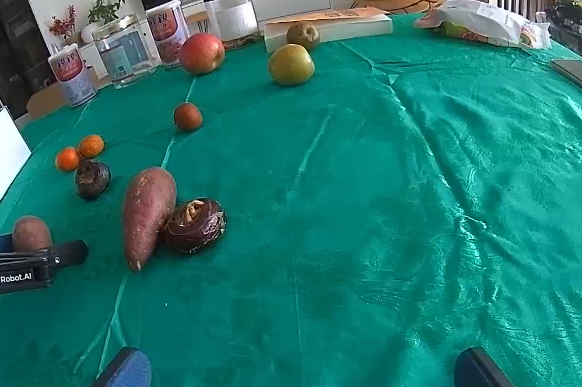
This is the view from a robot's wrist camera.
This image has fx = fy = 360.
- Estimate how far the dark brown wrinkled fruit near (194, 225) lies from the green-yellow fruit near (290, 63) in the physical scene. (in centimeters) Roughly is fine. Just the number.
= 24
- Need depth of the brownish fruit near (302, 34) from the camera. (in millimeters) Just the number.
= 455
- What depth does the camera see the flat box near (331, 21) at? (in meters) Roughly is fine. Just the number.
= 0.49
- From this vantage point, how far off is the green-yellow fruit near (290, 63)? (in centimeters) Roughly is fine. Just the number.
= 37
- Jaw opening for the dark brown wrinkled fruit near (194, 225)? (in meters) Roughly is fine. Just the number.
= 0.05
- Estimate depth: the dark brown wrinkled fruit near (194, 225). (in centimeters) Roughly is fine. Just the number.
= 23
